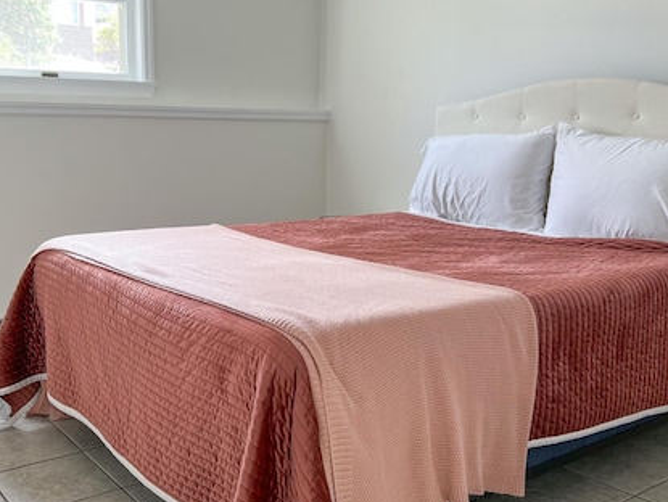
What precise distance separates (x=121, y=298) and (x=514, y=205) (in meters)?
1.69

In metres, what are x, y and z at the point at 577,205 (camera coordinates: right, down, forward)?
(0.88, -0.17, 2.76)

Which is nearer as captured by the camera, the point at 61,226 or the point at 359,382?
the point at 359,382

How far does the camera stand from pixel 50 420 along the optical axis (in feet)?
8.42

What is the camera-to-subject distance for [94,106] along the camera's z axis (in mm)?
3493

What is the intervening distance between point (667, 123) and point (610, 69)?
0.39 meters

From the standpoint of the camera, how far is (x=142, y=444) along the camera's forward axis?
1.86 meters

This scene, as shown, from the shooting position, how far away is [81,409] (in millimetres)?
2220

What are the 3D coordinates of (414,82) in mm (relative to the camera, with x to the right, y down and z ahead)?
(416, -877, 3880)

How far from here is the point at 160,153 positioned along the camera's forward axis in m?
3.78

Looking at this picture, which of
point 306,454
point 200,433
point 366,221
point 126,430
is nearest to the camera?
point 306,454

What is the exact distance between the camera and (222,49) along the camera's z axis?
398 cm

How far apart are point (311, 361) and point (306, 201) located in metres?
3.07

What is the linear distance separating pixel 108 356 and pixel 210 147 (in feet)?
6.99

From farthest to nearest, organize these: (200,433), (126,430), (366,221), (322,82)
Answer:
(322,82) → (366,221) → (126,430) → (200,433)

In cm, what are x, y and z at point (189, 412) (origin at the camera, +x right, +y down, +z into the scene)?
(-33, 36, 167)

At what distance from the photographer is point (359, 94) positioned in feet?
13.8

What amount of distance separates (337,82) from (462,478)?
10.2ft

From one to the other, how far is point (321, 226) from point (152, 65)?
1.41m

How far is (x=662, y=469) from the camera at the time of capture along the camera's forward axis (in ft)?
7.62

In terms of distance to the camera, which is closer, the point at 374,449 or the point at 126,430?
the point at 374,449

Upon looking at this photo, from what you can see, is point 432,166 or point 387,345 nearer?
point 387,345

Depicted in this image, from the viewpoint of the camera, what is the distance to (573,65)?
3.21 m
